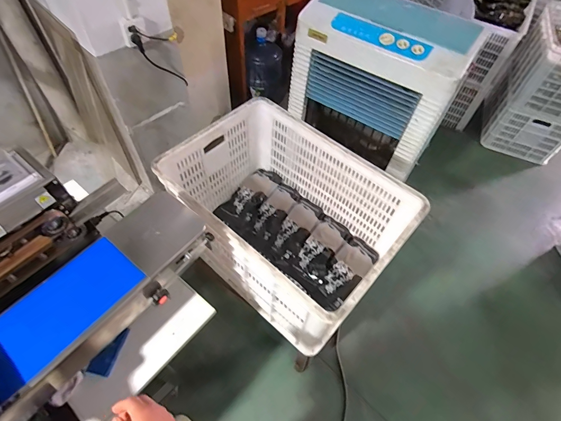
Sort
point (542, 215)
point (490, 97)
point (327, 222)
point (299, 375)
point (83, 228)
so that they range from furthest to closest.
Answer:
point (490, 97)
point (542, 215)
point (299, 375)
point (327, 222)
point (83, 228)

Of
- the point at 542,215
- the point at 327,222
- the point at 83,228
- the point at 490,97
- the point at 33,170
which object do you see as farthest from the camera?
the point at 490,97

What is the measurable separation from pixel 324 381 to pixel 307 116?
1146 millimetres

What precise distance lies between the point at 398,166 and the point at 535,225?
43.74 inches

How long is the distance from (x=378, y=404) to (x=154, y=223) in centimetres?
121.2

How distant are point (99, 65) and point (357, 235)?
111.3cm

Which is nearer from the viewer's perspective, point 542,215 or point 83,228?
point 83,228

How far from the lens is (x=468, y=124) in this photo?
7.397 feet

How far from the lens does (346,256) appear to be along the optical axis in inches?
42.25

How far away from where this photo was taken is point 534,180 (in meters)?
1.944

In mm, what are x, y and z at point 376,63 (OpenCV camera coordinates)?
(348, -537, 1196)

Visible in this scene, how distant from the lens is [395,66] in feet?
3.830

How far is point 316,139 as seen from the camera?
0.969 m

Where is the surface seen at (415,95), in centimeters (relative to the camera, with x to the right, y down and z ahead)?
(48.8, -41.5, 118.9)

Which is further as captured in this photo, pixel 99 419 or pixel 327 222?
pixel 327 222

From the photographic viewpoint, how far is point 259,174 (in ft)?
4.084

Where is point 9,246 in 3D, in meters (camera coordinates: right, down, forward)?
(-0.485, 0.064, 0.589)

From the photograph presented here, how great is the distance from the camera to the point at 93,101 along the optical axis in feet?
5.525

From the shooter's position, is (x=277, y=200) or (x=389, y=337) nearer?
(x=277, y=200)

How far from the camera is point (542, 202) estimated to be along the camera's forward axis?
1.899 m

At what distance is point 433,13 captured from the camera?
1.234 m

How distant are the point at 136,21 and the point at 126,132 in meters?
0.461

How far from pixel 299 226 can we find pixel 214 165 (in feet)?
1.142
